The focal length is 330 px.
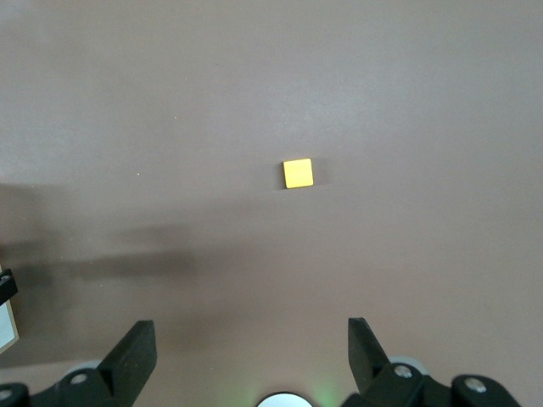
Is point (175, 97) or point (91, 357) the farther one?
point (91, 357)

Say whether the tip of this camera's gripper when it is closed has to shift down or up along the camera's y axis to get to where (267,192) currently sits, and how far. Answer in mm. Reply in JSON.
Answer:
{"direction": "up", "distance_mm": 84}

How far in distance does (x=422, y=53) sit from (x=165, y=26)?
1.609 ft

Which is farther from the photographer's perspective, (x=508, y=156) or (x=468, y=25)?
(x=508, y=156)

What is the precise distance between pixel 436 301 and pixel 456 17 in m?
0.567

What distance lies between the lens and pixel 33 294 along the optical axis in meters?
0.710

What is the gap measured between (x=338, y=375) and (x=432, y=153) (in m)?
0.522

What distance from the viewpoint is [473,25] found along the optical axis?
0.610 metres

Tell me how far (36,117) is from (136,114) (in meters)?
0.200

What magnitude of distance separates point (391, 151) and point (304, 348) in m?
0.462

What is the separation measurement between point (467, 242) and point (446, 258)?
0.170 ft

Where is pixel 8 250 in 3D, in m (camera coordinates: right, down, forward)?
(-0.565, 0.098, 0.693)

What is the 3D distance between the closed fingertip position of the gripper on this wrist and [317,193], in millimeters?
519

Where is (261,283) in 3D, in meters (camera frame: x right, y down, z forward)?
(-0.025, 0.168, 0.699)

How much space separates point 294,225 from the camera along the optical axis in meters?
0.678

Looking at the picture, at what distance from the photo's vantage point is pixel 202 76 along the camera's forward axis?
631 millimetres

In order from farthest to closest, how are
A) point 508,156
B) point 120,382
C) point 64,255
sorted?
point 64,255
point 508,156
point 120,382

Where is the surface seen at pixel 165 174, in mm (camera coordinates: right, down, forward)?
(-218, -62, 663)

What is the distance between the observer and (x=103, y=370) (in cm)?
11.2

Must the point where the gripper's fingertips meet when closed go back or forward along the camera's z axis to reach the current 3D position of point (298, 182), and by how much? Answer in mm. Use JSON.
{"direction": "forward", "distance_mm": 470}

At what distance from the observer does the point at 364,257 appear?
687mm

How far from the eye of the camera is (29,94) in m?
0.640

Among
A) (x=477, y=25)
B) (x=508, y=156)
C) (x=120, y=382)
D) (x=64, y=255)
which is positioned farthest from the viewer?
(x=64, y=255)

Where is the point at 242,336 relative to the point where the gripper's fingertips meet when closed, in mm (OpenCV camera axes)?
(-58, 229, 556)

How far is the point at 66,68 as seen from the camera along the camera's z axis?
63.1 centimetres

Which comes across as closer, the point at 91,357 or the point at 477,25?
the point at 477,25

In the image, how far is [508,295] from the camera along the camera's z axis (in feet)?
2.288
